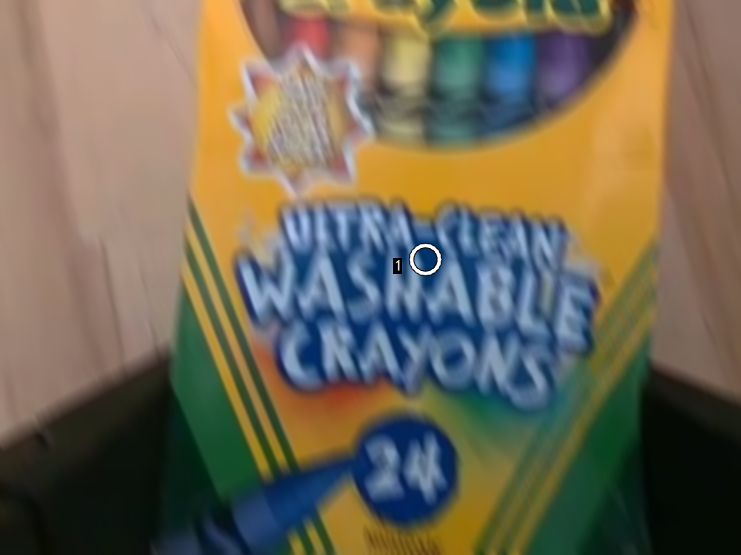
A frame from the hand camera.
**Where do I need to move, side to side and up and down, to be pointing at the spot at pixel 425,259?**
Right: 0.2 cm and up: 2.4 cm.

